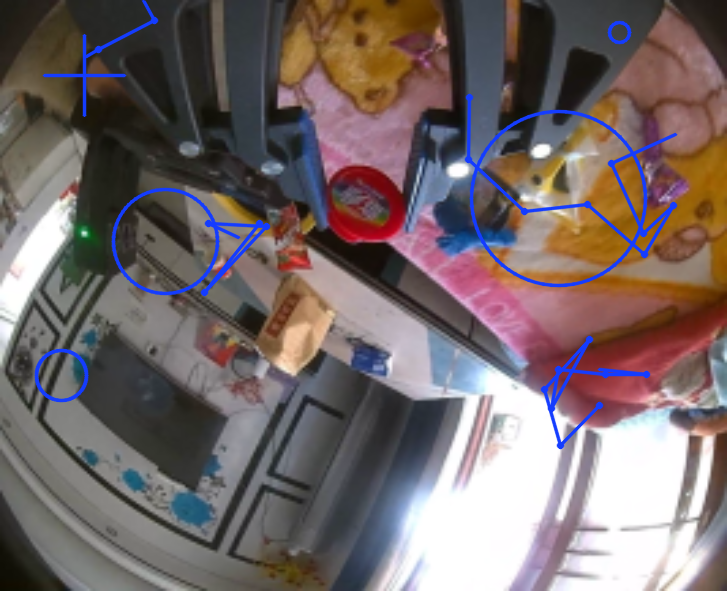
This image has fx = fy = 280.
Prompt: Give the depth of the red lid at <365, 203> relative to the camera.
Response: The camera sees the red lid at <365, 203> at a depth of 10 centimetres.

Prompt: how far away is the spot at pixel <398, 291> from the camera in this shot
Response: Measured from the camera, the spot at pixel <398, 291> is 75 centimetres away.

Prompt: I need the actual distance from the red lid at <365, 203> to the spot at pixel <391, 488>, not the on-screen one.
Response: The real-world distance between the red lid at <365, 203> and the spot at pixel <391, 488> is approximately 208 centimetres.

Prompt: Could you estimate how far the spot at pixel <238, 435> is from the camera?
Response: The distance from the camera to the spot at pixel <238, 435> comes out to 190 centimetres.

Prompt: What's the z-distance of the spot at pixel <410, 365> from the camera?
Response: From the lens, the spot at pixel <410, 365> is about 104 centimetres away.

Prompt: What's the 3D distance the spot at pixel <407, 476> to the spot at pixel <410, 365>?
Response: In the real scene, the spot at pixel <407, 476> and the spot at pixel <410, 365> are separated by 110 centimetres, point to point.

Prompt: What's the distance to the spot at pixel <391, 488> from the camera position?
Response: The photo places the spot at pixel <391, 488> at a depth of 161 centimetres.

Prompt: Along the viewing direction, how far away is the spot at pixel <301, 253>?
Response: From the look of it, the spot at pixel <301, 253> is 23 centimetres from the camera.

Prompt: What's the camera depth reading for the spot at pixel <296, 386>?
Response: The distance between the lens and the spot at pixel <296, 386> is 223 centimetres.

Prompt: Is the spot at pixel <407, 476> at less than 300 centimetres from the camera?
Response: yes

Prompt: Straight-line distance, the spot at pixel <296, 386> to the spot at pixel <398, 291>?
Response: From the spot at pixel <296, 386> to the spot at pixel <398, 291> it is 181 centimetres.

